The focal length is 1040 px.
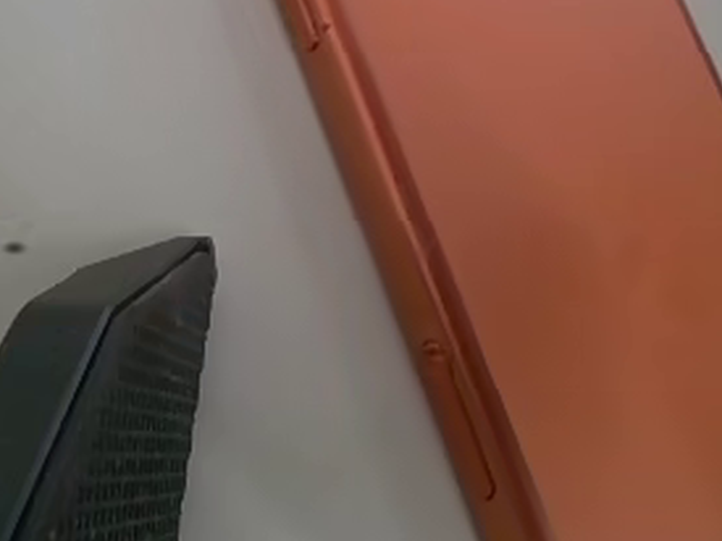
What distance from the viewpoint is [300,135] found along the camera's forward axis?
12.3 cm

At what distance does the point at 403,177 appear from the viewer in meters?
0.118

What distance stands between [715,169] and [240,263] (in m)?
0.084

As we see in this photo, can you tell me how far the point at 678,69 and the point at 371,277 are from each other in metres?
0.073

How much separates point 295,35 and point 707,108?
75 mm

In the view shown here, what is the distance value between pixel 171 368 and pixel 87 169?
2.6 cm

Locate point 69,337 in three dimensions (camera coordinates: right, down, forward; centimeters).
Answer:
(-2.1, 0.5, 7.7)

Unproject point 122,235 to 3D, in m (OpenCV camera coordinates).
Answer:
(-0.024, -0.004, 0.105)

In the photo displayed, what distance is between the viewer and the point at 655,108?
15.5cm

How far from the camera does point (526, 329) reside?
121 millimetres

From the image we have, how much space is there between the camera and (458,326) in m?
0.116

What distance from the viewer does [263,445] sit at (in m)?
0.107

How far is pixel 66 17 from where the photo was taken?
0.110 metres

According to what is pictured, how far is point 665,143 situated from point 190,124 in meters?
0.076

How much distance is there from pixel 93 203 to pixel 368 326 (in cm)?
3.4

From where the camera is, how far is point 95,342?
77 millimetres

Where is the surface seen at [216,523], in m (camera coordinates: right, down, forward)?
(-0.013, 0.024, 0.101)

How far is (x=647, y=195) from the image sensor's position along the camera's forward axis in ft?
0.477
